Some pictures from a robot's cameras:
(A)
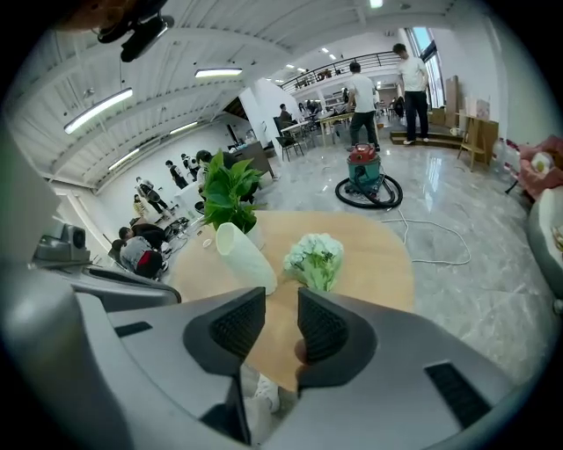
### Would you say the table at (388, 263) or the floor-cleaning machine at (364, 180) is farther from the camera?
It's the floor-cleaning machine.

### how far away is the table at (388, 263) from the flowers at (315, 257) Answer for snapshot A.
18.9 cm or so.

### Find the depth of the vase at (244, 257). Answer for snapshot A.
Its depth is about 23.2 cm.

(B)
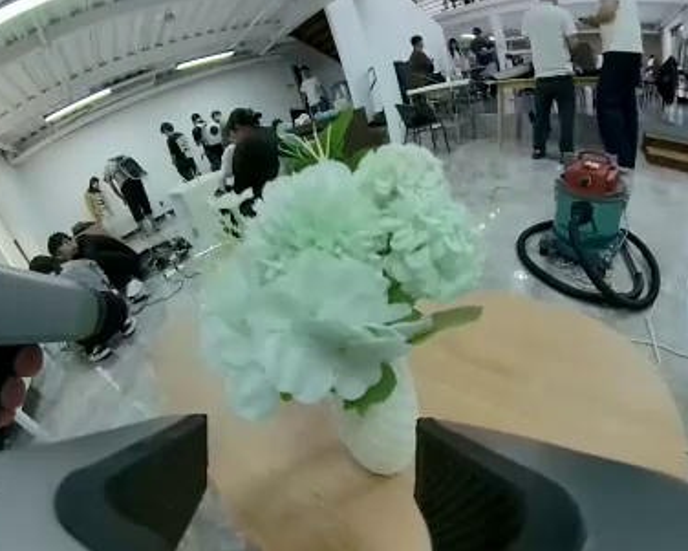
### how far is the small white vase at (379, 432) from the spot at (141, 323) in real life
Estimated: 206.2 cm.

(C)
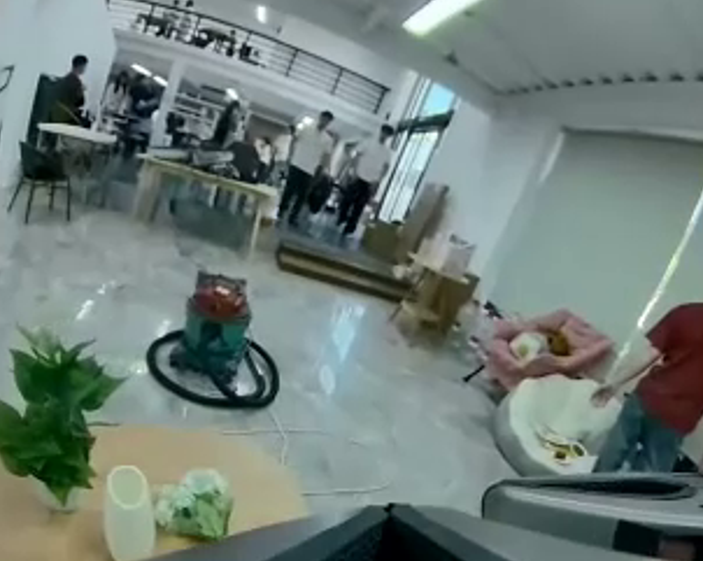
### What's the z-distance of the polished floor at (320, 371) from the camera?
Its depth is about 211.0 cm.

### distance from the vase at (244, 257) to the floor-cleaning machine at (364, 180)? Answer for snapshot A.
They're about 129.4 cm apart.

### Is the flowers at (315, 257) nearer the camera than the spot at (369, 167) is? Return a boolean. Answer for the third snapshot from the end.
true

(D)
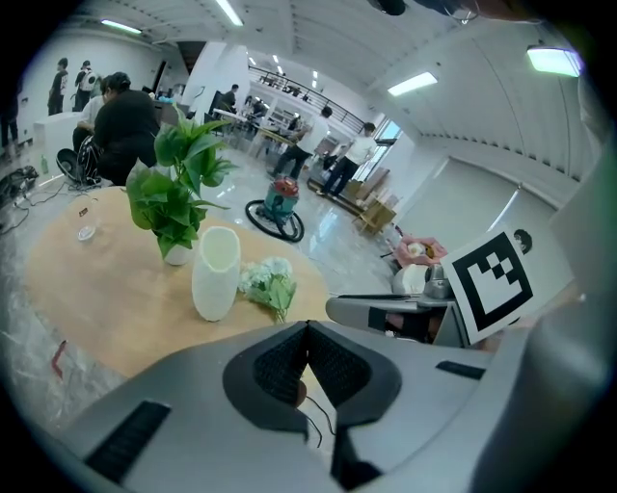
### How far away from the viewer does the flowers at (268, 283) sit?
Roughly 31.4 cm from the viewpoint.

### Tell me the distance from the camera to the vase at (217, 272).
About 16.1 cm from the camera.

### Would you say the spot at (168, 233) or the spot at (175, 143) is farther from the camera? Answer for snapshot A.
Looks like the spot at (175, 143).

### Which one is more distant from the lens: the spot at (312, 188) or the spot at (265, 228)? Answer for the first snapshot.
The spot at (312, 188) sits farther back.

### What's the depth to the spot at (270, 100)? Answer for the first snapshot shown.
Depth: 366.5 cm.

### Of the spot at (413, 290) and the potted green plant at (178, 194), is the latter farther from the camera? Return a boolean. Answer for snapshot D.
false

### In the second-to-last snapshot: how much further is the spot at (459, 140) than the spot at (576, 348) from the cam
Roughly 248.7 cm farther from the camera.

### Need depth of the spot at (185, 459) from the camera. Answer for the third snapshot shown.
The camera is 67.2 cm from the spot at (185, 459).

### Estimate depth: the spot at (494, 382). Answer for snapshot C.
The camera is 281.8 cm from the spot at (494, 382).

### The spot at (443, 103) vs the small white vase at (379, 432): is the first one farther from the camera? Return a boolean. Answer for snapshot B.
true

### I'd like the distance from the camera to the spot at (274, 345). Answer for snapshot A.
Depth: 21.9 cm.

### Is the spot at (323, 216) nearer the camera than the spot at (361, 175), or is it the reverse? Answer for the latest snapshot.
The spot at (323, 216) is nearer.

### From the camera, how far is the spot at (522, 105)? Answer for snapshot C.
Roughly 371.3 cm.

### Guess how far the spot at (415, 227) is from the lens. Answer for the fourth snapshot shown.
Roughly 268.8 cm.

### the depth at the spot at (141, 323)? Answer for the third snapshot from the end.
165.3 cm from the camera.

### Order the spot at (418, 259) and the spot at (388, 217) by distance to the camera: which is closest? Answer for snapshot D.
The spot at (418, 259) is nearer.

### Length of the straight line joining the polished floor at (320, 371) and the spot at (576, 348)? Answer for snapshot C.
approx 188.9 cm

